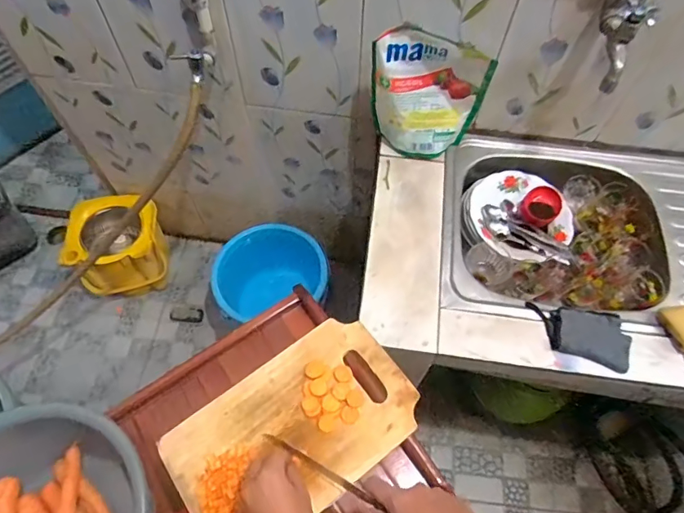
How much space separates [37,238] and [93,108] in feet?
2.395

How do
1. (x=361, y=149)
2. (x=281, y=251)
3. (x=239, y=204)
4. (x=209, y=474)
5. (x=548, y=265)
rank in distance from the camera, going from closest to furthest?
(x=209, y=474), (x=548, y=265), (x=361, y=149), (x=281, y=251), (x=239, y=204)

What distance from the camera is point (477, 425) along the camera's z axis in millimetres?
1333

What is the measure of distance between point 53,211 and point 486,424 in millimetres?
1571

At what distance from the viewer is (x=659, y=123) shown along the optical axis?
0.903 metres

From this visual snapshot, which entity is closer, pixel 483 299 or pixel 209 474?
pixel 209 474

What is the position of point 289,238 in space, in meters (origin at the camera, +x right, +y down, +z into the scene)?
(-0.142, -0.050, 1.256)

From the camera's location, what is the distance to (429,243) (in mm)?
834

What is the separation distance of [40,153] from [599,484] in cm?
226.6

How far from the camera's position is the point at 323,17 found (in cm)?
80.3

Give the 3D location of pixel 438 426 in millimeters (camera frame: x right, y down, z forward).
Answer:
(278, 486, 1335)

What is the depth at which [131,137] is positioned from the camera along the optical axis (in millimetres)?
1199

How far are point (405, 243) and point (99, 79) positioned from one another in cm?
75.9

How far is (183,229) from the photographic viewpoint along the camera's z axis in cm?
153.0

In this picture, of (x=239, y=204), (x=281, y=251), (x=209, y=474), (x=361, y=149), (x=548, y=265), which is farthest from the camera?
(x=239, y=204)

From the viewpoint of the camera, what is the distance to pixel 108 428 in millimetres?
637

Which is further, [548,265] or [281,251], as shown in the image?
[281,251]

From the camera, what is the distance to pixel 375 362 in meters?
0.612

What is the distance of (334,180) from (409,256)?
44.8 cm

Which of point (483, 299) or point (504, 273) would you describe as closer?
point (483, 299)

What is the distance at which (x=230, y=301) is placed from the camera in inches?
49.19

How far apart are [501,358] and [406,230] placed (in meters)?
0.272

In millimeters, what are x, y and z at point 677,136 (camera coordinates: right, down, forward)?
(682, -245, 944)
